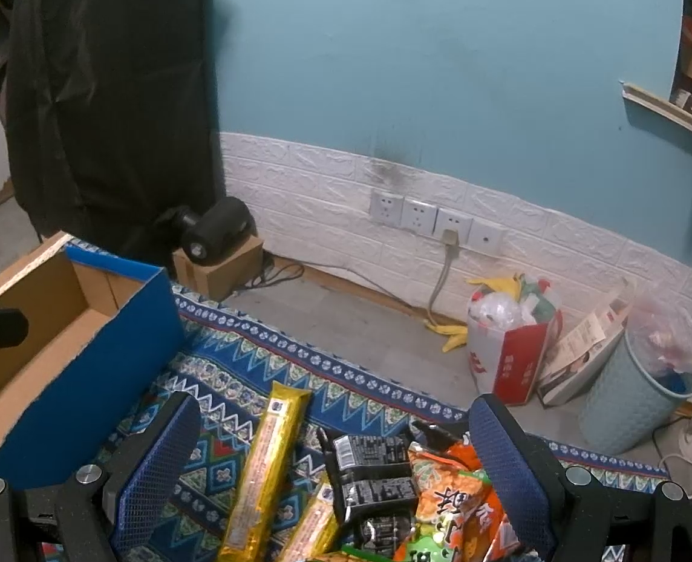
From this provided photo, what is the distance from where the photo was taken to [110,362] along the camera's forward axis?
30.9cm

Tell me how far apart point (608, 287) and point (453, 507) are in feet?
2.441

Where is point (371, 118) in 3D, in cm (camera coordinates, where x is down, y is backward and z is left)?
(-37.7, -80.8, -5.9)

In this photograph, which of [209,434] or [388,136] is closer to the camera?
[209,434]

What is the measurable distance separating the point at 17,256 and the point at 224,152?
1.176m

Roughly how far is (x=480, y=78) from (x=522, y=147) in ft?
0.548

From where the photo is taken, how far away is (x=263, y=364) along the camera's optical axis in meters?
0.409

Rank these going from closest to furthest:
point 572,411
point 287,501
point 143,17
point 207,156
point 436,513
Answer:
point 436,513 → point 287,501 → point 143,17 → point 572,411 → point 207,156

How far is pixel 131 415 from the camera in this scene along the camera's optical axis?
33.9 centimetres

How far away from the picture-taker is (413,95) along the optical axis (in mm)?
734

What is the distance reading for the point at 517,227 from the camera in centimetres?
77.7

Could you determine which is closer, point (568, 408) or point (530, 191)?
point (530, 191)

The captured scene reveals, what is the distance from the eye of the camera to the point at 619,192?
0.614 metres

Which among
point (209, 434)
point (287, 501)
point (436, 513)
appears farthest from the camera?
point (209, 434)

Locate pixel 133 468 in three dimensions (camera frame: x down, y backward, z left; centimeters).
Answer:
(4.2, -6.7, 4.9)

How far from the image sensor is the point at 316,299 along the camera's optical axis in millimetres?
1077

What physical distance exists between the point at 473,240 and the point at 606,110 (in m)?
0.442

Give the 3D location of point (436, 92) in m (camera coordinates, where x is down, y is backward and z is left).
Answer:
(-0.401, -0.708, -0.193)

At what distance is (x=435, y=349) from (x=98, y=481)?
94.0 centimetres

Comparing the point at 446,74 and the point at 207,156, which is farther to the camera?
the point at 207,156

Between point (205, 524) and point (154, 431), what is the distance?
27.3cm

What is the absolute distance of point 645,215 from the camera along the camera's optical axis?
601 millimetres

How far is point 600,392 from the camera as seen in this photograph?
0.685 metres
